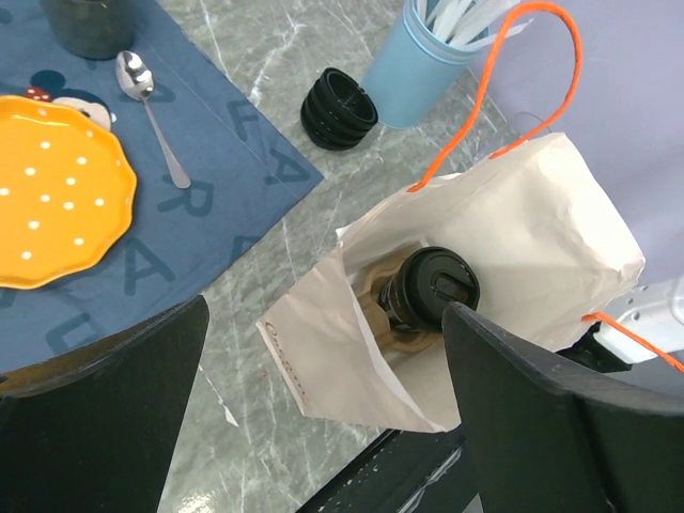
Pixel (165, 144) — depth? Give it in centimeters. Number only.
47.3
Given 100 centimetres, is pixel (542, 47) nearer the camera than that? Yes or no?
yes
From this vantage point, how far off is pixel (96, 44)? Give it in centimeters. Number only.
45.4
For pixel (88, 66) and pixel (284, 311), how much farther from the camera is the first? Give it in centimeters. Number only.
12.6
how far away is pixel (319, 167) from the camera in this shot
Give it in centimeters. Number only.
54.0
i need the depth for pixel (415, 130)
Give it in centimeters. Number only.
61.7
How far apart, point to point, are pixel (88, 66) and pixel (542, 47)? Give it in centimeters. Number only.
63.0
